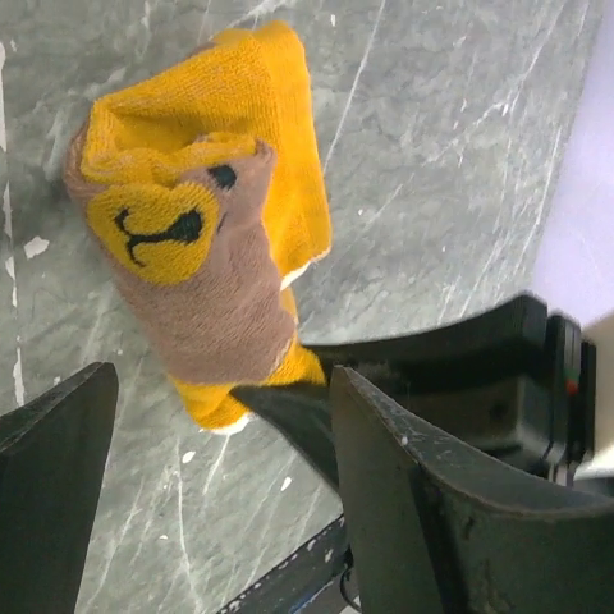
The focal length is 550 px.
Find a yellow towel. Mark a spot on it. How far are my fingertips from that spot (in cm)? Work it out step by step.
Where the fingertips would meet: pixel (222, 375), depth ≈ 14.9 cm
Yellow towel: pixel (192, 173), depth ≈ 16.4 cm
Forward = object depth − fingertip depth = 16.4 − 14.9 = 1.5 cm
Right of the fingertips ≈ -1.0 cm
Down from the fingertips ≈ -5.8 cm
Straight-line distance = √(forward² + right² + down²) = √(1.5² + (-1.0)² + (-5.8)²) = 6.1 cm
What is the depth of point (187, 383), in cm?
21.3
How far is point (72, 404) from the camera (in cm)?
11.1
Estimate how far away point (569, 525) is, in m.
0.043
